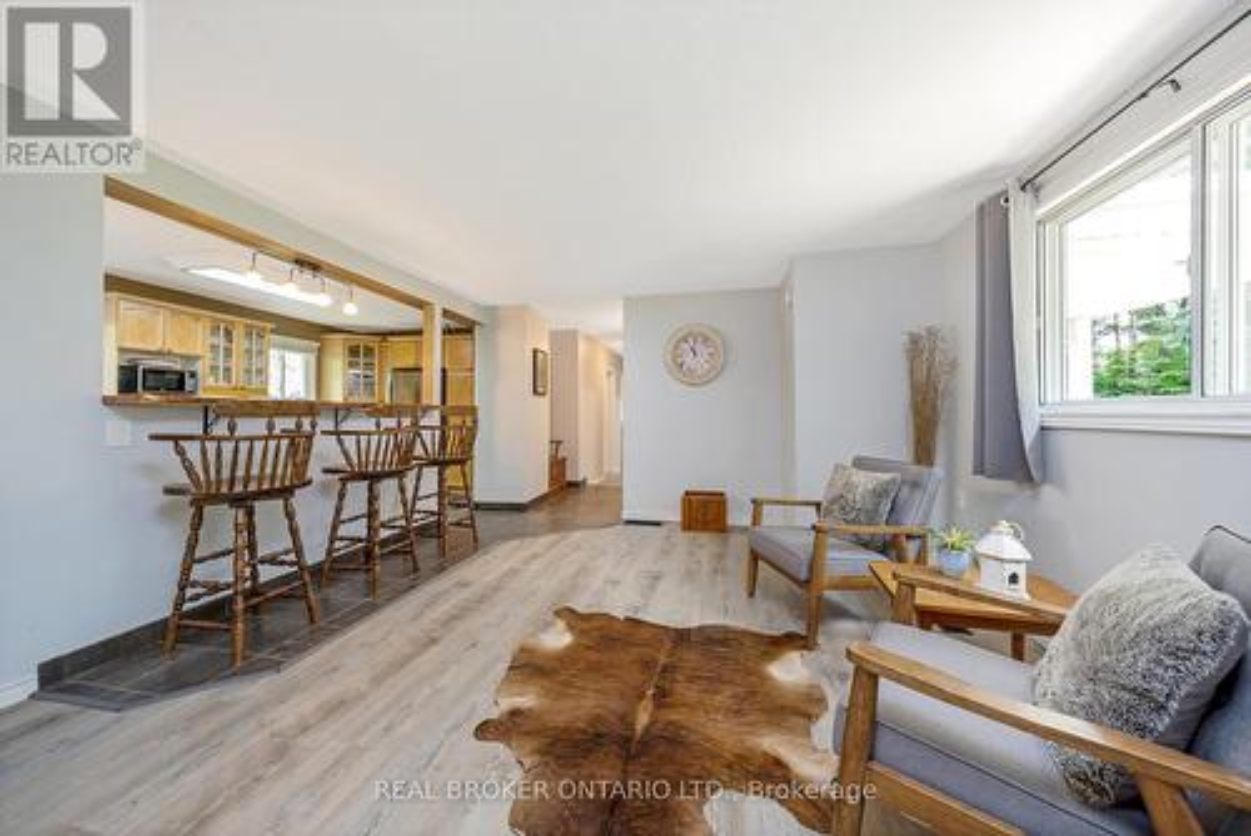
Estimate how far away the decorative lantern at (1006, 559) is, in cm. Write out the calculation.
Edges: (1004, 519), (1004, 595)
Physical size ~ 27.1 cm
Size in the image = 595 - 519 = 76 px
Focal length ~ 500 px
Depth = focal length * physical size / size in the image = 500 * 27.1 / 76 = 178.3 cm
